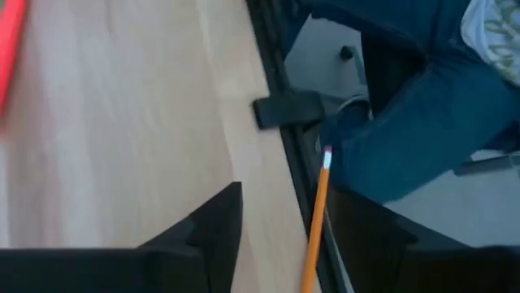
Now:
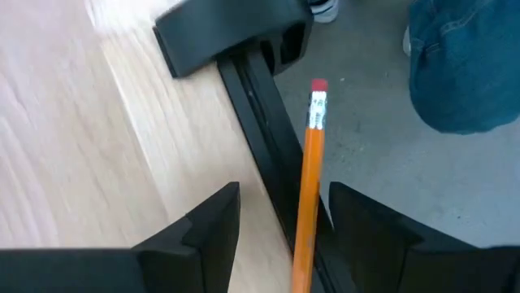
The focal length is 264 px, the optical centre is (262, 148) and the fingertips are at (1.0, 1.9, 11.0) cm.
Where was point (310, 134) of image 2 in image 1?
[323, 172]
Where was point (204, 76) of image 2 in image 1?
[272, 131]
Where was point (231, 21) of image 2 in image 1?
[292, 111]
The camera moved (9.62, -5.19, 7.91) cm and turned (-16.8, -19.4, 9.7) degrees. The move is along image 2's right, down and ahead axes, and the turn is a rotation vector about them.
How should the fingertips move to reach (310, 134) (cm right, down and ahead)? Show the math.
Match in image 1: (323, 172)
Lens distortion: small
Corrected for the turn = (323, 172) rotated by (16.8, 19.4, -9.7) degrees = (430, 70)
Shift in x = 430 - 310 = 120 px
Pixels from centre = 430 - 262 = 168 px
Depth = (focal length * move right - pixels from centre * move ahead) / shift = (264 * 9.62 - 168 * 7.91) / 120 = (2539.68 - 1328.88) / 120 = 1210.8 / 120 = 10.1 cm
Right of the camera = (x - centre x) * depth / focal length = (310 - 262) * 10.1 / 264 = 1.8 cm
Down from the camera = (y - centre y) * depth / focal length = (134 - 148) * 10.1 / 264 = -0.5 cm
From the fingertips = (right, down, depth) - fingertips = (1.8, -0.5, 10.1) - (1.0, 1.9, 11.0) = (0.8, -2.4, -0.9) cm
Is that point where the fingertips would close? no
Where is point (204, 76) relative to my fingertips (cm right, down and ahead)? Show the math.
Match in image 1: (272, 131)
Lens distortion: small
Corrected for the turn = (272, 131) rotated by (16.8, 19.4, -9.7) degrees = (360, 34)
Shift in x = 360 - 204 = 156 px
Pixels from centre = 360 - 262 = 98 px
Depth = (focal length * move right - pixels from centre * move ahead) / shift = (264 * 9.62 - 98 * 7.91) / 156 = (2539.68 - 775.18) / 156 = 1764.5 / 156 = 11.3 cm
Right of the camera = (x - centre x) * depth / focal length = (204 - 262) * 11.3 / 264 = -2.5 cm
Down from the camera = (y - centre y) * depth / focal length = (76 - 148) * 11.3 / 264 = -3.1 cm
From the fingertips = (right, down, depth) - fingertips = (-2.5, -3.1, 11.3) - (1.0, 1.9, 11.0) = (-3.5, -5.0, 0.3) cm
Is that point where the fingertips would close? no
